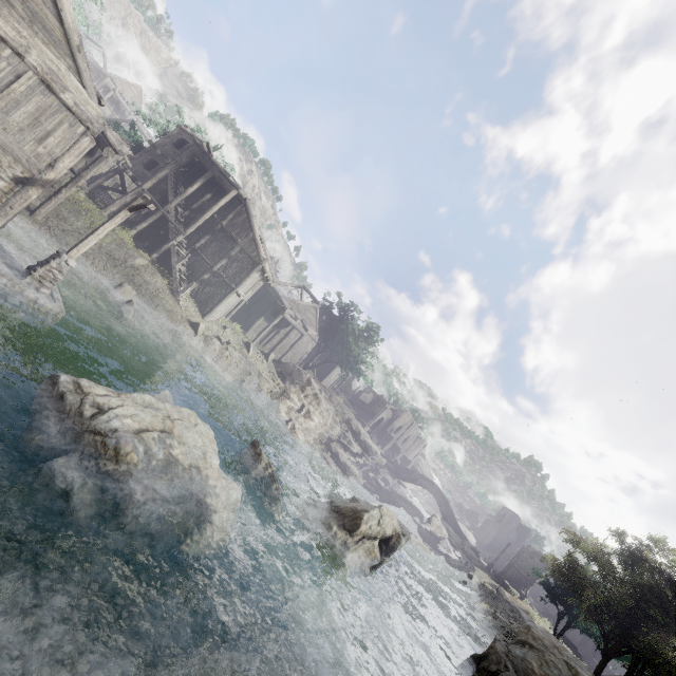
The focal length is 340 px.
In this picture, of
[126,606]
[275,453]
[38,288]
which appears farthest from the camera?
[275,453]

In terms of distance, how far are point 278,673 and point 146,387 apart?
36.8 ft

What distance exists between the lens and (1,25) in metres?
9.83

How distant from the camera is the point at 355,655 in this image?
11.4 meters

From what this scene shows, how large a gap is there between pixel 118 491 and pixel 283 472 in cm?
1352

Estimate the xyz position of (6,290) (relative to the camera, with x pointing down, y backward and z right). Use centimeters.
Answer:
(-153, -1097, -1075)

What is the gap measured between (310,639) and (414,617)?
10326 mm

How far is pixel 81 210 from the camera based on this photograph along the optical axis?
20531 millimetres

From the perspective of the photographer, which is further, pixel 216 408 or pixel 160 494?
pixel 216 408

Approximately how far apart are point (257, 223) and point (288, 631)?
29.0 meters

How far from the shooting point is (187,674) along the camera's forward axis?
642 cm

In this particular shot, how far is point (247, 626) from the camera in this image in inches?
339

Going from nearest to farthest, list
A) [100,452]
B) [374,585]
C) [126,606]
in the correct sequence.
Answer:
[126,606] < [100,452] < [374,585]

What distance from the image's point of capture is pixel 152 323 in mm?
19969

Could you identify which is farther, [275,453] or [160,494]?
[275,453]

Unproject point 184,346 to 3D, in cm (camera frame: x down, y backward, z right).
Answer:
(57, -2145, -975)

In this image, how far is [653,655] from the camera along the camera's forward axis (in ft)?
61.9

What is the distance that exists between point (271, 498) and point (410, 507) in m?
43.4

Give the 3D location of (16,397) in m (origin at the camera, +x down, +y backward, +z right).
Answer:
(1.54, -8.72, -8.30)

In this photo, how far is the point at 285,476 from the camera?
20.2m

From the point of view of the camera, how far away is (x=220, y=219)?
92.1 ft

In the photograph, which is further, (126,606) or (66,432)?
(66,432)

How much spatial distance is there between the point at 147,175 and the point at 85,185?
937 centimetres
